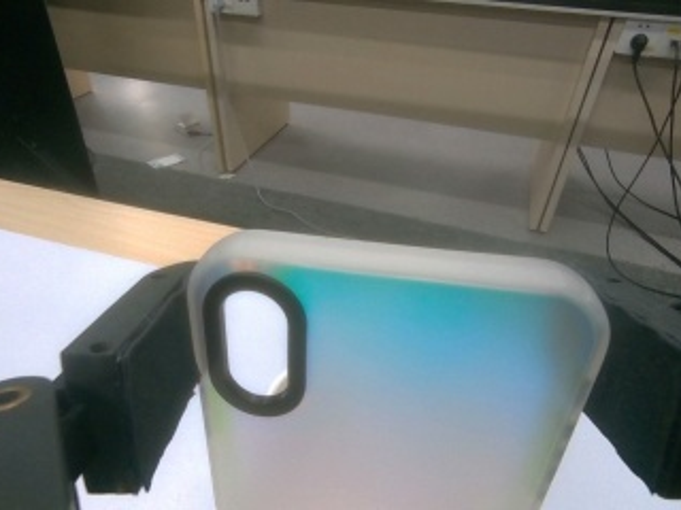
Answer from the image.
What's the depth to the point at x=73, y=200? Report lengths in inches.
~19.7 in.

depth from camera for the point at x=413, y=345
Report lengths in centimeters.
~7.8 cm.

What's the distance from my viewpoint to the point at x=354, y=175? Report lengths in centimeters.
~186.0 cm.

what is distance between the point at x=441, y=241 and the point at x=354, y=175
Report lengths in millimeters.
~506 mm.

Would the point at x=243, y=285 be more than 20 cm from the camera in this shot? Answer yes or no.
No.

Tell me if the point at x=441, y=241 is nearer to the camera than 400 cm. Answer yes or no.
Yes.

